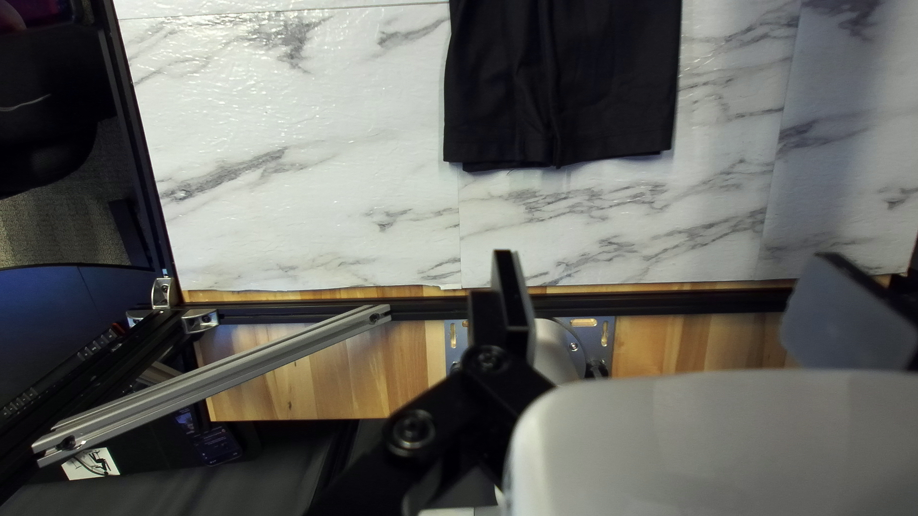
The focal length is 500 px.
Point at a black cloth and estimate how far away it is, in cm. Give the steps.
Pixel: (559, 85)
Endpoints: (444, 85), (676, 85)
Span in the image = 676 - 444 = 232 px
Physical span: about 21.0 cm
Depth = focal length * physical span / span in the image = 500 * 21.0 / 232 = 45.3 cm
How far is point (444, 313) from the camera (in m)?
0.545
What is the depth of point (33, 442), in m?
0.347
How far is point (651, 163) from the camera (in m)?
0.491
